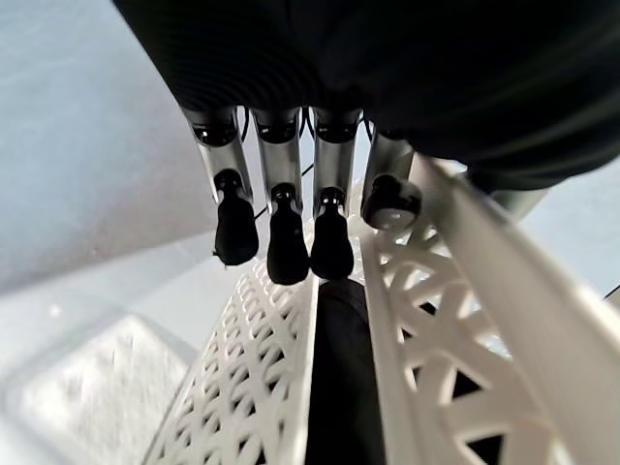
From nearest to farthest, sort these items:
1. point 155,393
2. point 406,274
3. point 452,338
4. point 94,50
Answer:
point 452,338, point 406,274, point 155,393, point 94,50

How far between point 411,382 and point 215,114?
0.303ft

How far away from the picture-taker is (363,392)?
0.118m

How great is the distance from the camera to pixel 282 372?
12.5cm

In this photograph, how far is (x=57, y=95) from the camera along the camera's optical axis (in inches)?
20.19

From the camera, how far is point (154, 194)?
1.833 feet

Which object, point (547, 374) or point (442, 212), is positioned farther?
point (442, 212)

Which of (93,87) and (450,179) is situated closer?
(450,179)

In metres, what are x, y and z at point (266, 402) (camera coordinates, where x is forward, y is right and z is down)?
(0.119, -0.020, 0.060)

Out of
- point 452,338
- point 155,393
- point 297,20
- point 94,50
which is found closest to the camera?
point 297,20

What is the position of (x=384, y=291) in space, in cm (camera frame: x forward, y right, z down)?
(10.6, 2.4, 1.4)

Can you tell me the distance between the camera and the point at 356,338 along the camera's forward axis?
0.461 ft

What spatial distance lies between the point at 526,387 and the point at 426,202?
0.056 metres

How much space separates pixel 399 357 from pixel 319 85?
74 mm

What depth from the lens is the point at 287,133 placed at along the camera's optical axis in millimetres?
106

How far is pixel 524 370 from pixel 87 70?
0.703 metres

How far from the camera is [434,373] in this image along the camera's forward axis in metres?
0.076

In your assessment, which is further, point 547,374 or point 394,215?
point 394,215

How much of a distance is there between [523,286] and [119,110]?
0.652 meters

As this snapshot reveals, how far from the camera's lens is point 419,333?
86 mm

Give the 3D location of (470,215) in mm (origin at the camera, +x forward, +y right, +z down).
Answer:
(82, 41, -9)

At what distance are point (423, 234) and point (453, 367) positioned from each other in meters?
0.048

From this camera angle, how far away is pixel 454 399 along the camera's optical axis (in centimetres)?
7.0
